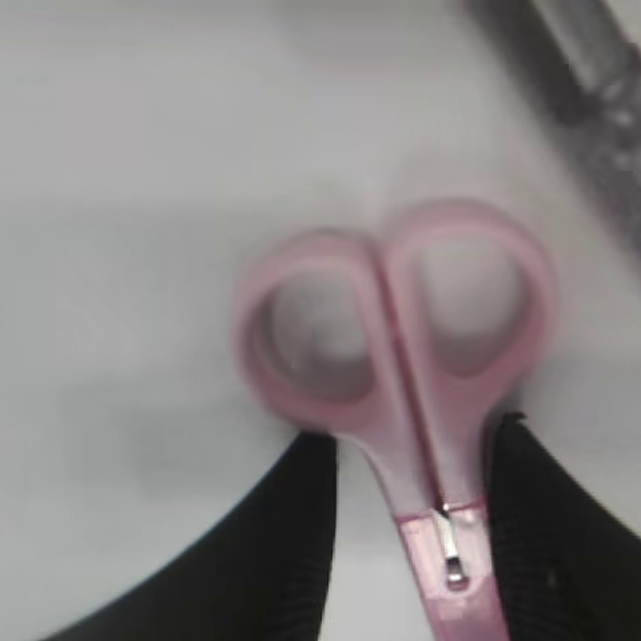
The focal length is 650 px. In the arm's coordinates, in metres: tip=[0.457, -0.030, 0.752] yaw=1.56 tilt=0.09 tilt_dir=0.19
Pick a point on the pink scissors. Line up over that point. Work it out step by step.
Pink scissors: pixel (417, 414)
Where the gripper would land: (410, 467)
Offset right in the image: about 0.002 m
Offset up in the image: about 0.011 m
Image right, in the arm's axes = (cos(yaw), sin(yaw)) = (cos(1.56), sin(1.56)) = (0.011, 1.000)
Image up, in the arm's axes = (-sin(yaw), cos(yaw)) = (-1.000, 0.011)
Move = offset right * image right + offset up * image up = 0.002 * (0.011, 1.000) + 0.011 * (-1.000, 0.011) = (-0.011, 0.002) m
Goal = tip + move = (0.457, -0.030) + (-0.011, 0.002) = (0.446, -0.028) m
Length of the move = sqrt((-0.011)^2 + 0.002^2) = 0.011 m
Lined up already (within 0.02 m)? 0.011 < 0.02, so yes
